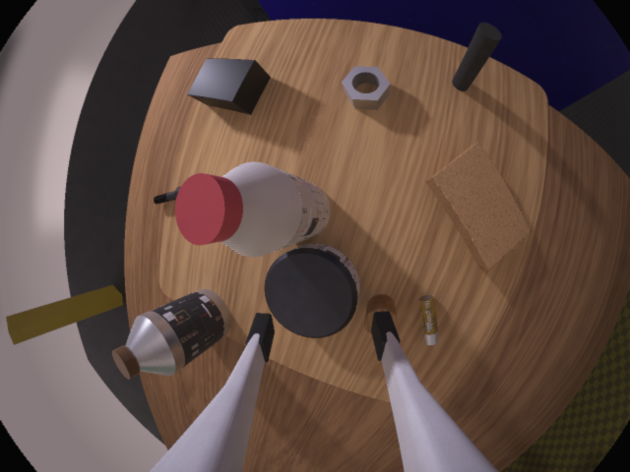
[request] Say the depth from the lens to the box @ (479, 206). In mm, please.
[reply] Approximately 149 mm.
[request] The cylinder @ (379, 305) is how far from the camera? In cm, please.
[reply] Depth: 17.9 cm.
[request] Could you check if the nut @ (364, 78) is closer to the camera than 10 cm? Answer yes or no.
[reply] No
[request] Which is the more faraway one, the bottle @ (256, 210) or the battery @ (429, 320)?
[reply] Farther: the battery
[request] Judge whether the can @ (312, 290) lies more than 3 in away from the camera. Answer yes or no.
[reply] Yes
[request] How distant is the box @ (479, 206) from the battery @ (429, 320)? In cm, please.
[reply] They're about 11.0 cm apart.
